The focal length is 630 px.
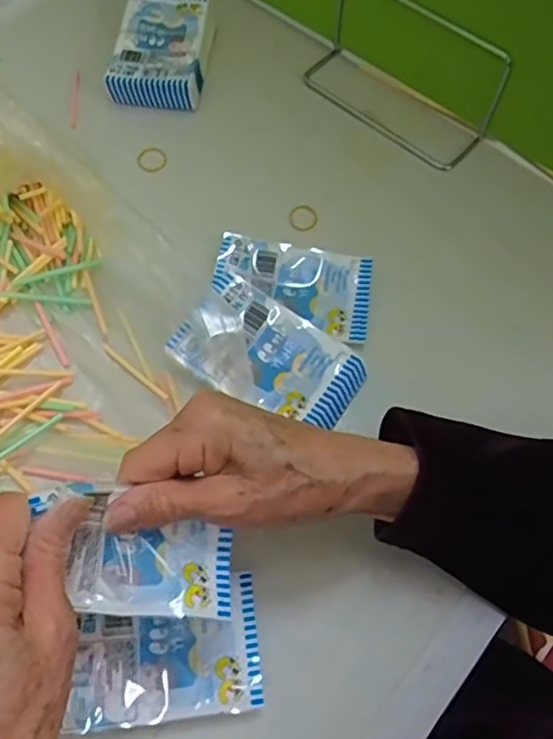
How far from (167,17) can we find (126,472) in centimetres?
39.7

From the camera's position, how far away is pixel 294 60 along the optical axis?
0.504m

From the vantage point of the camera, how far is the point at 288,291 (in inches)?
16.93

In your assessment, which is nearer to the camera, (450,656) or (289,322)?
(450,656)

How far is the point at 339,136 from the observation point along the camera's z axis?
49.6cm

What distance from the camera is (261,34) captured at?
508 mm

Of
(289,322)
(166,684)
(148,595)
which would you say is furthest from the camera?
(289,322)

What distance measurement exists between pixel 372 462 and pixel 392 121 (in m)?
0.310

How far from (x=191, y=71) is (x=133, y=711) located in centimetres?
43.0

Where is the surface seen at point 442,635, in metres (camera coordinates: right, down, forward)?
(0.090, 0.144, 0.345)

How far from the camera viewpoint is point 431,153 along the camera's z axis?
47.7 centimetres

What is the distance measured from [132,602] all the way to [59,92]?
1.335 ft

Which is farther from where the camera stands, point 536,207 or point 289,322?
point 536,207

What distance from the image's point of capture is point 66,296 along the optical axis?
42.0cm

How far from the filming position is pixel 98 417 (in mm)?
387

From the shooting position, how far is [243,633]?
33.4 centimetres

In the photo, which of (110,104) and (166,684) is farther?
(110,104)

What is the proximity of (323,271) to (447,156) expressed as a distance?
5.58 inches

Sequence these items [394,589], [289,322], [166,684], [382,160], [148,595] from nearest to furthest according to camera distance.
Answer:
[148,595] → [166,684] → [394,589] → [289,322] → [382,160]

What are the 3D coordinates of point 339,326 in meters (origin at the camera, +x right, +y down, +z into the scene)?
(0.042, -0.028, 0.417)

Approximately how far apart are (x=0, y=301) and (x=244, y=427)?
0.222m

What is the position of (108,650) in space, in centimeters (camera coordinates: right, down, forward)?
(-8.6, 14.4, 32.3)

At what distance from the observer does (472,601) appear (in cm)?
35.1
